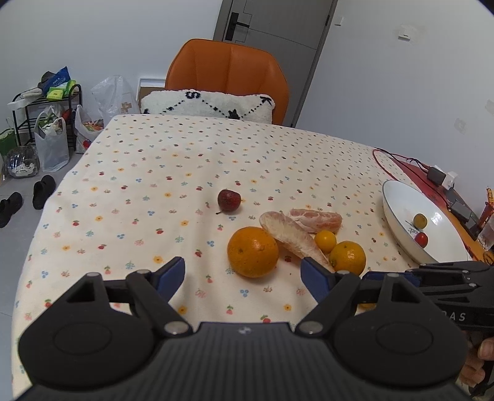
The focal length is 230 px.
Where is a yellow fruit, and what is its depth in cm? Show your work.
Location: (251, 250)
Edge pixels: (248, 226), (257, 277)
Size in the image = √((257 − 248)² + (277 − 226)²) = 52 px
Actual size ≈ 4.2 cm
Depth = focal length × actual size ÷ size in the image = 230 × 4.2 ÷ 52 = 18.6 cm
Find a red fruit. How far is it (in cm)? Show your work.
Location: (228, 199)
Edge pixels: (217, 201), (240, 203)
Size in the image = √((240 − 217)² + (203 − 201)²) = 23 px
Actual size ≈ 2.4 cm
Depth = focal length × actual size ÷ size in the image = 230 × 2.4 ÷ 23 = 24.0 cm
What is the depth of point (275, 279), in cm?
19.9
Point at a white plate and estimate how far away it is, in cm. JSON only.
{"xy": [402, 201], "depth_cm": 35.5}
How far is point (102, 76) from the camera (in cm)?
131.5
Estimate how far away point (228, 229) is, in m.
0.232
